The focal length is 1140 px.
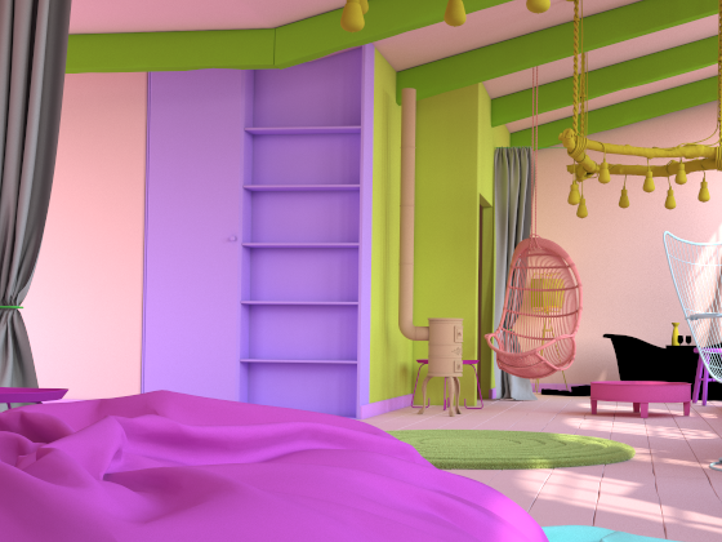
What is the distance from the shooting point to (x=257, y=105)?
31.8 feet

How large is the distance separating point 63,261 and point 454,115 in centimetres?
399

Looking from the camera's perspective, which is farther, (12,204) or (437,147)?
(437,147)

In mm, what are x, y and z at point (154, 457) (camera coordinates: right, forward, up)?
(-398, 2246, -361)

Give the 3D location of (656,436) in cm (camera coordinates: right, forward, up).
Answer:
(202, 764, -113)

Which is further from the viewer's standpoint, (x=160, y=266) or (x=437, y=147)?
(x=437, y=147)

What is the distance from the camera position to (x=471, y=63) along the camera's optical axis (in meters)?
10.3

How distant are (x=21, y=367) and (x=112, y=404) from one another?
2014 millimetres

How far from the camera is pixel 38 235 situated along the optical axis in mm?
4878

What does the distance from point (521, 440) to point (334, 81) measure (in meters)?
4.03

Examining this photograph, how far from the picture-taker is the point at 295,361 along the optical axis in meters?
9.25

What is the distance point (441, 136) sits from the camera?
1132cm

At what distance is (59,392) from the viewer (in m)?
3.93

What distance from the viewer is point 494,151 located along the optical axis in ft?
41.5

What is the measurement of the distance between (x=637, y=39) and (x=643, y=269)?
11.9 ft

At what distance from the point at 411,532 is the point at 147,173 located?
8022mm

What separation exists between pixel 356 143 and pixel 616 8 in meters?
2.68

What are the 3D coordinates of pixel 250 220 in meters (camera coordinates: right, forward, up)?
(-0.91, 9.63, 0.42)

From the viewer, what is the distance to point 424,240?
11.3 m

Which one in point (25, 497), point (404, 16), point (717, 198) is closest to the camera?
point (25, 497)

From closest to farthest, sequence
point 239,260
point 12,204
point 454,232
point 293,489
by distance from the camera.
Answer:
point 293,489 < point 12,204 < point 239,260 < point 454,232

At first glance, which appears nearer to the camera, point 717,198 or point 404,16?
point 404,16

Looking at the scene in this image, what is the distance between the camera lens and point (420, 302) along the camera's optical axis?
443 inches
